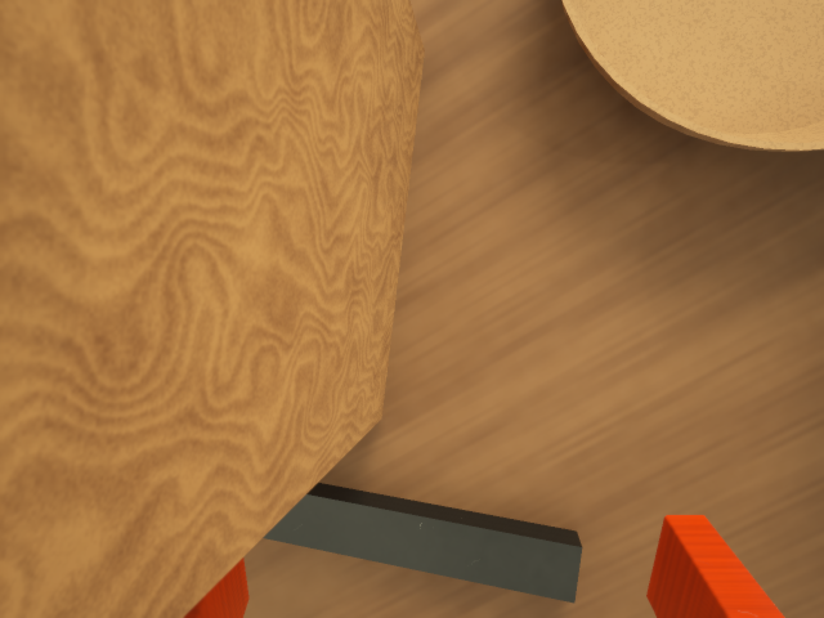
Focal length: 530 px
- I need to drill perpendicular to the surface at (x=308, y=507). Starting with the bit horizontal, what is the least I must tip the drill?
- 90°
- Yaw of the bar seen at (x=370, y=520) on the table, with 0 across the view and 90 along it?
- 7°
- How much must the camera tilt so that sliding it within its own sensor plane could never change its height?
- 9°
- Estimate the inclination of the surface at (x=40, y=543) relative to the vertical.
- 0°
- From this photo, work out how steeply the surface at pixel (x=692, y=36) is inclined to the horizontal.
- 0°
